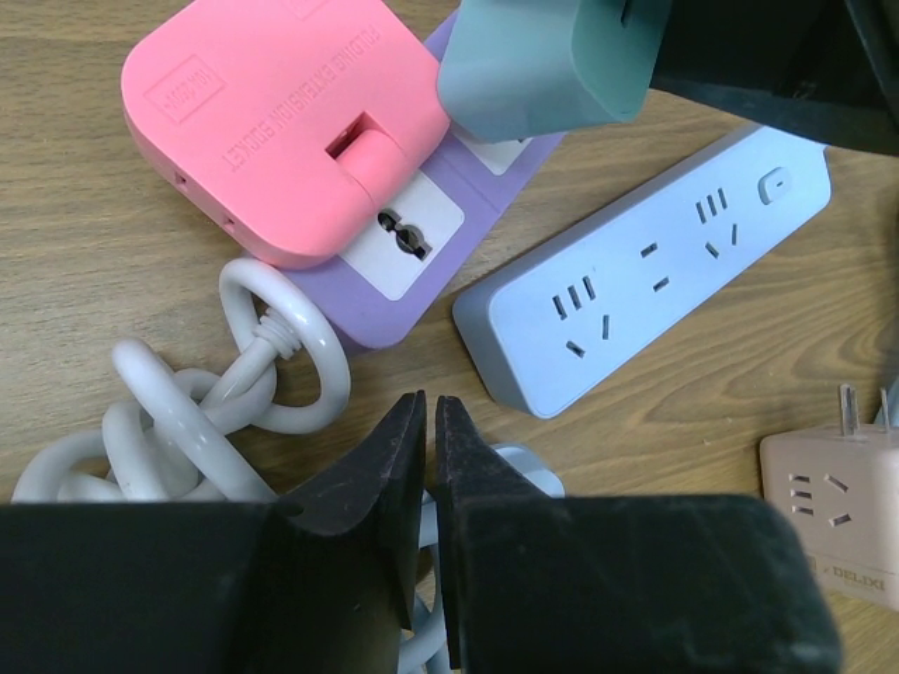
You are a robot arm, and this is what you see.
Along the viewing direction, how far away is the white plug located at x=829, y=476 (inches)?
~8.1 in
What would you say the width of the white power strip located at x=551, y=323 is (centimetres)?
~4.5 cm
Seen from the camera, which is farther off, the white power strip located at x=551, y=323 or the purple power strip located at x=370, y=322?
the white power strip
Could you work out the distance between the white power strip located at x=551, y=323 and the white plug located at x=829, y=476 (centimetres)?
~13.4 cm
